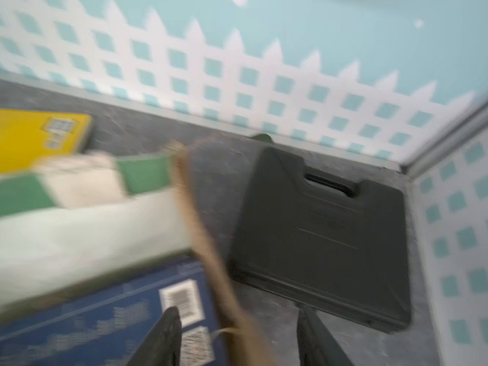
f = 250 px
[request] you're the gripper. is the barcode at (181,295) less than 0.4 meters from your fingertips? (Y/N)
[reply] Y
[request] Tell me whether the jaws would still fall short of the handle at (332,181) once pushed 0.44 meters along their axis. (Y/N)
[reply] N
[request] The black case at (320,242) — how far ahead of the fingertips along the approach axis, in m?
[reply] about 0.195 meters
[request] Based on this wrist cam shot, is the handle at (332,181) left of where the TCP is now? (Y/N)
[reply] N
